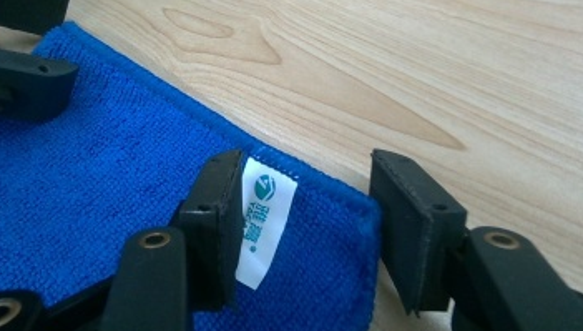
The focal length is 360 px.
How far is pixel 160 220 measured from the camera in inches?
3.72

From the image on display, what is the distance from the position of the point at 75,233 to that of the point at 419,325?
0.095m

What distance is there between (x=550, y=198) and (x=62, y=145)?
14.9 cm

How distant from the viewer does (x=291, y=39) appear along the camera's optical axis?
0.143m

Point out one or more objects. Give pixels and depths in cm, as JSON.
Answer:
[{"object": "small white label", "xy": [261, 223], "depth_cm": 8.9}]

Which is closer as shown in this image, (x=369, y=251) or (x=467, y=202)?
(x=369, y=251)

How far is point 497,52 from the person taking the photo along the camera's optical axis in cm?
13.5

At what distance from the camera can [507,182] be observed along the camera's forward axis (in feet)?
0.375

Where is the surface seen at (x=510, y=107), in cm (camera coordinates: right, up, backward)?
(7.5, 2.0, -12.5)

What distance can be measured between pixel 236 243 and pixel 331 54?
0.088 meters

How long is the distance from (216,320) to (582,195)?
0.111 meters

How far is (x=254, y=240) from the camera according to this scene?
0.089 metres

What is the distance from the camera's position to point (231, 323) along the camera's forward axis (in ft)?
0.274

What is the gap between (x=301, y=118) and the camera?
12.8 cm

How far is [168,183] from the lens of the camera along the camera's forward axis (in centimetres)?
9.9

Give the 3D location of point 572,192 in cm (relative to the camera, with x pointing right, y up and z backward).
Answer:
(8.5, -0.8, -11.2)

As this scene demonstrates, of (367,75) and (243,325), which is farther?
(367,75)

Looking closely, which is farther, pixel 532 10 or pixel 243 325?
pixel 532 10
